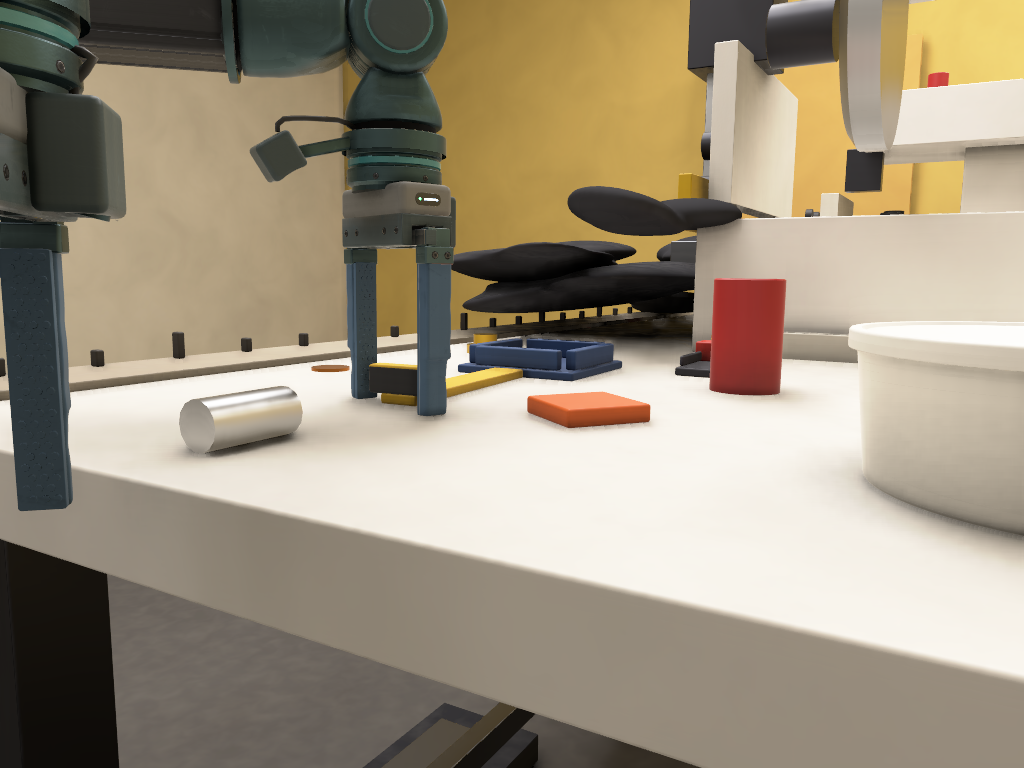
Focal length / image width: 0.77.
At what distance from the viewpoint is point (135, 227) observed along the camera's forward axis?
3.814 meters

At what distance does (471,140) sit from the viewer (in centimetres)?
452.4

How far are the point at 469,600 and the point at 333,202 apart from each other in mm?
4971

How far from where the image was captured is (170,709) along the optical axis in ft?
5.029

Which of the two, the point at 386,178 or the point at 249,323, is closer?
the point at 386,178

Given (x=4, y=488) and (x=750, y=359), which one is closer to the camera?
(x=4, y=488)

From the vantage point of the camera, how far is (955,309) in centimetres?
82.8

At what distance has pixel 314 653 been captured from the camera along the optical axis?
5.787 feet

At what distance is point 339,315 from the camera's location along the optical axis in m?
5.085

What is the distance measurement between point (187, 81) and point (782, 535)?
4.393m

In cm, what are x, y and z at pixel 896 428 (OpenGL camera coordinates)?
(15.9, -1.8, -32.7)

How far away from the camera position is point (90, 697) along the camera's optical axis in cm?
58.6

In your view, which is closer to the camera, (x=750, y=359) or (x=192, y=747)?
(x=750, y=359)

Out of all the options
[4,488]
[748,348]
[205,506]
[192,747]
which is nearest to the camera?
[205,506]

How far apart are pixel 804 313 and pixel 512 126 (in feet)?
12.279

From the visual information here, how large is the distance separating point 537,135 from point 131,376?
12.900ft

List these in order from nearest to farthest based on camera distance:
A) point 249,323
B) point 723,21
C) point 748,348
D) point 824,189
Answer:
point 748,348 → point 723,21 → point 824,189 → point 249,323

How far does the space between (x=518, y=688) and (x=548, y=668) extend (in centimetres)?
1.5

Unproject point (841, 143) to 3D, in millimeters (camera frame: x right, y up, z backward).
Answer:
(1451, 1059, -3482)

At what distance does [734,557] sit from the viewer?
26.3 cm

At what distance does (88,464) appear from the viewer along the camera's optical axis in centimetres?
38.0

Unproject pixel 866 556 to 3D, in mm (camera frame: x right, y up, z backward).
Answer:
(119, -58, -266)
